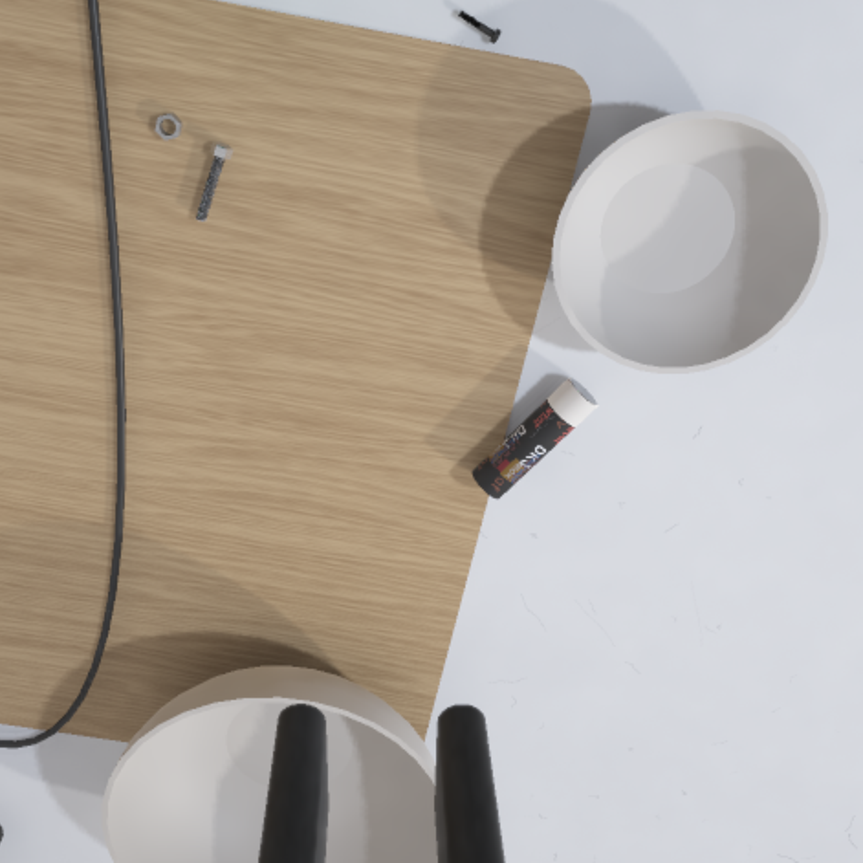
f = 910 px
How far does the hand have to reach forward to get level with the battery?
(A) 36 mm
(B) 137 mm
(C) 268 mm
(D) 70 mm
(C)
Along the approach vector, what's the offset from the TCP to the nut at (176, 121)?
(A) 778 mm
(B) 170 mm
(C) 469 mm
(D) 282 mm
(D)
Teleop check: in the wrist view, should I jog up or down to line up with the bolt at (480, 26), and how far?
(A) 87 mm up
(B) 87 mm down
(A)
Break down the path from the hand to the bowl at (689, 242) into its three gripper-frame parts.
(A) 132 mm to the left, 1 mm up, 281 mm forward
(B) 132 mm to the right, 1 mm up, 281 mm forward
(B)
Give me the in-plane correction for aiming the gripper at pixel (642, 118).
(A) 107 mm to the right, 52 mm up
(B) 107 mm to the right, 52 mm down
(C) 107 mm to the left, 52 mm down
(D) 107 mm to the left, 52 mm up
(A)
